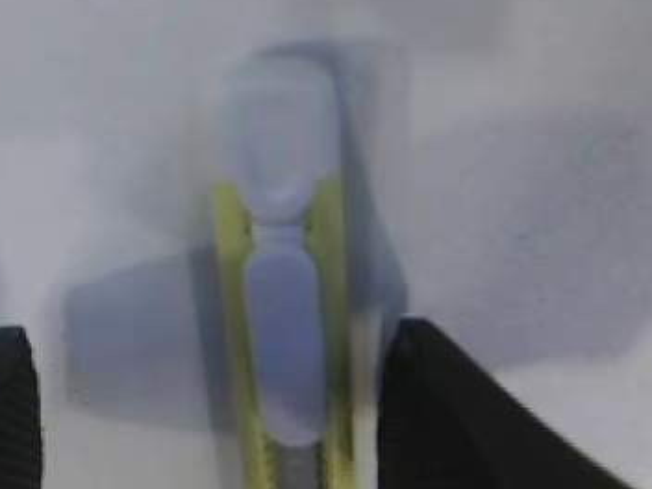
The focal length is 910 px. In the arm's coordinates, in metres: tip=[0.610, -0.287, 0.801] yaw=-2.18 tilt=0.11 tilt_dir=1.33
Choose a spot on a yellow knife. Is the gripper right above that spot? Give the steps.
Yellow knife: at (286, 363)
Spot straight below the gripper: (205, 330)
Gap right in the image ≈ 0.012 m
Gap up in the image ≈ 0.004 m
Image right, in the arm's axes = (cos(yaw), sin(yaw)) = (cos(-2.18), sin(-2.18)) = (-0.572, -0.820)
Image up, in the arm's axes = (-sin(yaw), cos(yaw)) = (0.820, -0.572)
Move = gap right × image right + gap up × image up = 0.012 × (-0.572, -0.820) + 0.004 × (0.820, -0.572) = (-0.004, -0.012) m
Goal = tip + move = (0.610, -0.287) + (-0.004, -0.012) = (0.606, -0.299) m
Length of the move = √((-0.004)² + (-0.012)²) = 0.013 m
Lined up (within 0.02 m)? 0.013 < 0.02, so yes
